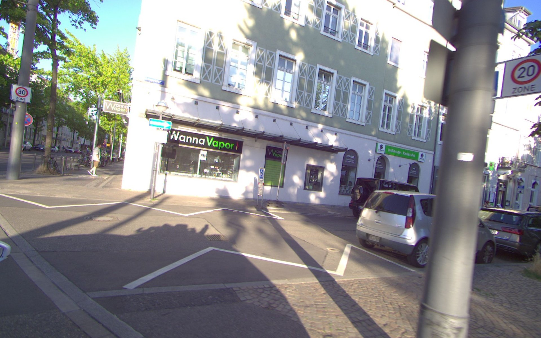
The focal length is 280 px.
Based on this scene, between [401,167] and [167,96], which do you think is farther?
[401,167]

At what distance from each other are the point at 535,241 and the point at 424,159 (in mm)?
13580

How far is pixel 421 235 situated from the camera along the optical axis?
19.0 feet

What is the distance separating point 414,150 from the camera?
2012 centimetres

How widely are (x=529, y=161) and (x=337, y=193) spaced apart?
23765 mm

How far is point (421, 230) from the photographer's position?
5.81 meters

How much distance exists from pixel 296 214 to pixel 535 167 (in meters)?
30.2

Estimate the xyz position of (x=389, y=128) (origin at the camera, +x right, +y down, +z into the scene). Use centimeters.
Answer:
(819, -320, 1927)

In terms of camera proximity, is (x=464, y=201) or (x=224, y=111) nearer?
(x=464, y=201)

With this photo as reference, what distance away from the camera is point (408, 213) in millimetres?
5845

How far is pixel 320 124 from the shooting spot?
1622cm

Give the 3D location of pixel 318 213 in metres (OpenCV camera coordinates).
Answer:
(2.23, 1.70, 13.29)

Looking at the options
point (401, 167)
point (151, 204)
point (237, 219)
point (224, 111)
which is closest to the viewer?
point (237, 219)

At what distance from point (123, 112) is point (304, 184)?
9819mm

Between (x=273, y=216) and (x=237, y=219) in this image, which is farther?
(x=273, y=216)

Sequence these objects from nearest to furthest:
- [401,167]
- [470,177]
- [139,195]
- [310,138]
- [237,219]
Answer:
[470,177] < [237,219] < [139,195] < [310,138] < [401,167]

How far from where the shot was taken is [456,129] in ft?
6.78

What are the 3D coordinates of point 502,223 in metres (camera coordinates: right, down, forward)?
(6.77, 1.33, 8.15)

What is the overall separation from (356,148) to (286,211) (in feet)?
24.7

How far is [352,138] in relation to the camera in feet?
56.9

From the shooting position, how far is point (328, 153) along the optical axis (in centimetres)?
1659

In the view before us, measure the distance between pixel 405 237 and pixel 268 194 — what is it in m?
9.75

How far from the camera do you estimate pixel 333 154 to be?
16769mm
